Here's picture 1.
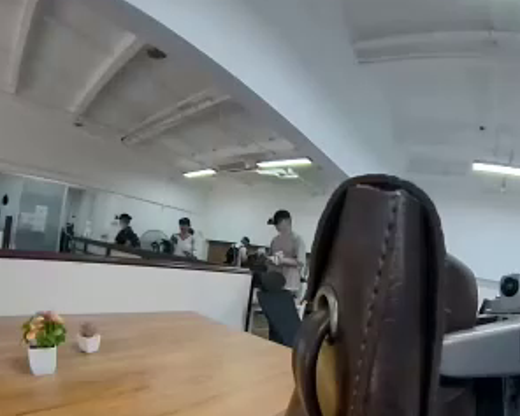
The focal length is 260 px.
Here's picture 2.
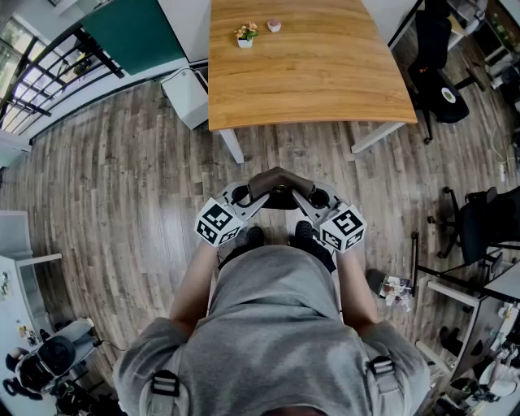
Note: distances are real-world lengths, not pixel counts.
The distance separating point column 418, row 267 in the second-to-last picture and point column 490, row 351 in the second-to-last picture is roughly 9.1cm.
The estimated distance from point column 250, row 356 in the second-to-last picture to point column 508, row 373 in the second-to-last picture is 89.2cm.
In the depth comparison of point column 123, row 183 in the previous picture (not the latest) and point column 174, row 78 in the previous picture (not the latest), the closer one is point column 174, row 78 in the previous picture (not the latest).
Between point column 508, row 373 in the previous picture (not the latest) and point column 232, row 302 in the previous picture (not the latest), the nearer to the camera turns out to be point column 508, row 373 in the previous picture (not the latest).
